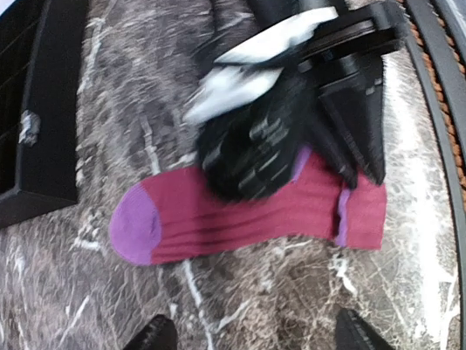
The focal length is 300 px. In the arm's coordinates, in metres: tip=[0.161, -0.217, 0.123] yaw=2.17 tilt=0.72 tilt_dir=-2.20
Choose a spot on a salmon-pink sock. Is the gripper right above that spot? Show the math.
Salmon-pink sock: at (167, 220)
Where the gripper would land: (300, 285)
Offset right in the image ≈ -0.102 m
Offset up in the image ≈ 0.049 m
Image right, in the arm's axes = (cos(yaw), sin(yaw)) = (cos(2.17), sin(2.17)) = (-0.564, 0.826)
Image up, in the arm's axes = (-sin(yaw), cos(yaw)) = (-0.826, -0.564)
Move = offset right × image right + offset up × image up = -0.102 × (-0.564, 0.826) + 0.049 × (-0.826, -0.564) = (0.017, -0.112) m
Goal = tip + move = (0.161, -0.217) + (0.017, -0.112) = (0.178, -0.329) m
Distance to move = √(0.017² + (-0.112)²) = 0.113 m
Lined up (within 0.02 m)? 0.113 ≥ 0.02, so no
